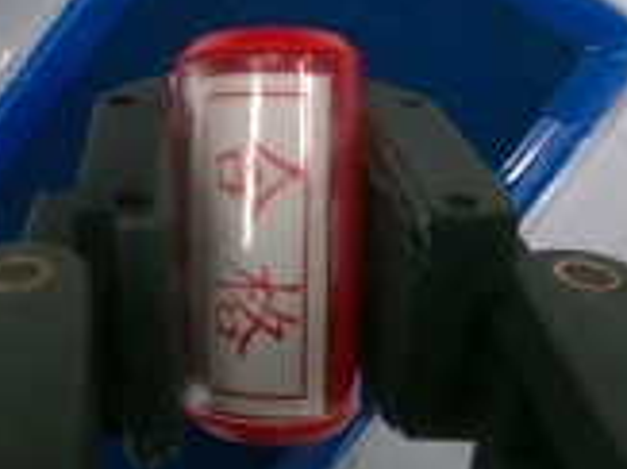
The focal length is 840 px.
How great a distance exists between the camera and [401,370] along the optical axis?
9.1 centimetres

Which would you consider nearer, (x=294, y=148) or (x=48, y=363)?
(x=48, y=363)

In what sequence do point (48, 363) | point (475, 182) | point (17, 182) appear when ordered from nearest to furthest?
point (48, 363)
point (475, 182)
point (17, 182)

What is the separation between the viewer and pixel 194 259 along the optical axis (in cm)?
9.7

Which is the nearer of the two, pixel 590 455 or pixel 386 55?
pixel 590 455

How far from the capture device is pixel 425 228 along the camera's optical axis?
0.085 metres

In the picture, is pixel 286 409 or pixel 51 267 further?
pixel 286 409

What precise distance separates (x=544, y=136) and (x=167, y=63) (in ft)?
0.207

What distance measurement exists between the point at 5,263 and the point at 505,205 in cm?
5.0

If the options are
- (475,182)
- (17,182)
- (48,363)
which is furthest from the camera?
(17,182)

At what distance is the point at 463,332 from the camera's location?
8.9 cm

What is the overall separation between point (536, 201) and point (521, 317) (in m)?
0.062

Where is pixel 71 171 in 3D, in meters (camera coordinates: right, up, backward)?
(-0.042, 0.011, -0.139)

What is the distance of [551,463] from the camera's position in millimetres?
80

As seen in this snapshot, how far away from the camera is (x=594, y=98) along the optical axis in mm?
141

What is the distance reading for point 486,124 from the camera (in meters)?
0.142

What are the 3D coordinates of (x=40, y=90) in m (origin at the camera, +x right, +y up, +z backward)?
(-0.046, 0.024, -0.137)

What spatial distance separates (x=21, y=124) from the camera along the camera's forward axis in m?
0.137

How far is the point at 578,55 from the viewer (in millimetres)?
142

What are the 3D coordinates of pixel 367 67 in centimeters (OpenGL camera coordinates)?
(0.8, 2.8, -14.1)

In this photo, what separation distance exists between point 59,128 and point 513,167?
0.249 feet

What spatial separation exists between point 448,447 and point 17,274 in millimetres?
98
